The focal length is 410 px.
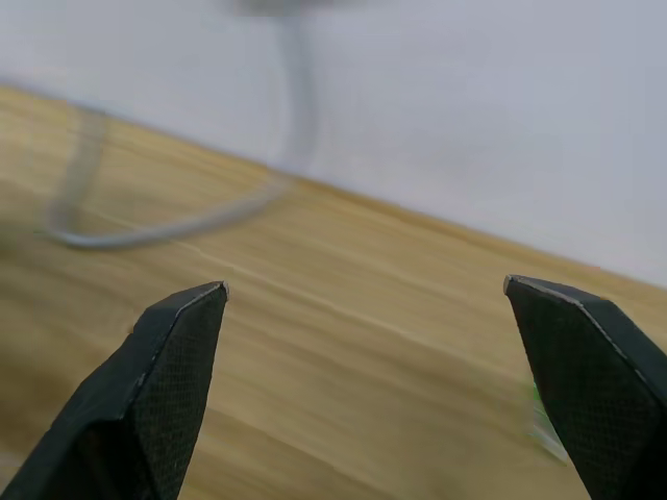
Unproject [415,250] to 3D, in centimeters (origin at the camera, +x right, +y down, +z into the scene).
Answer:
(6.2, -0.2, 30.5)

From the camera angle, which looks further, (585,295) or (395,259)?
(395,259)

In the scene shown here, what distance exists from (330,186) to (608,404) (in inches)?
11.63

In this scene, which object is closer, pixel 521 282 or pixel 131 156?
pixel 521 282

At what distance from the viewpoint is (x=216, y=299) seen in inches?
3.75

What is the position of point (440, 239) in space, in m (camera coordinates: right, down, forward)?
(0.083, -0.011, 0.312)

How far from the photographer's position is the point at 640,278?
0.290 meters

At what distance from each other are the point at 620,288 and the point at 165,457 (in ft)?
1.047

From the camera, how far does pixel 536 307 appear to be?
0.088 meters

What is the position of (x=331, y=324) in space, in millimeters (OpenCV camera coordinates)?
(0, 46, 265)

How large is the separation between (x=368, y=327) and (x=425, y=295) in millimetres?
47

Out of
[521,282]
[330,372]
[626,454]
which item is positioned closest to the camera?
[626,454]

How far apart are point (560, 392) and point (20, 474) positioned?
3.54 inches

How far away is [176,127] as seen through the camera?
40.8 centimetres

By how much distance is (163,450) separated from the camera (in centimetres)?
6.5

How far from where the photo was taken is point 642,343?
6.6 centimetres

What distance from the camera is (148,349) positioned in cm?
6.6

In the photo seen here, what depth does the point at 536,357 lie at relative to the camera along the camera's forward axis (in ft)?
0.291

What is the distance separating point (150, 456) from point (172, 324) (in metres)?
0.021

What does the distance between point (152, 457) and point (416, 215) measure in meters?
0.289

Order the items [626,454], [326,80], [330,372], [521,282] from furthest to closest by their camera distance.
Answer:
[326,80]
[330,372]
[521,282]
[626,454]

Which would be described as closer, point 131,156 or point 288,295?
point 288,295

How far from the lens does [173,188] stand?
35.5 cm
